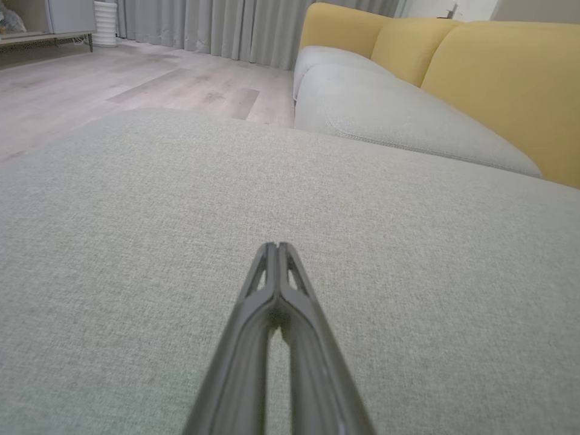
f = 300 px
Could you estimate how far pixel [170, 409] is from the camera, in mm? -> Depth: 127 millimetres.
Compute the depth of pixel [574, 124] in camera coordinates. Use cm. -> Estimated at 70.2 centimetres.
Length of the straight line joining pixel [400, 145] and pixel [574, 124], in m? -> Looks like 0.445 metres.
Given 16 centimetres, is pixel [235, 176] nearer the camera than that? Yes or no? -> no
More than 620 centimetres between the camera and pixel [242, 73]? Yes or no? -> no
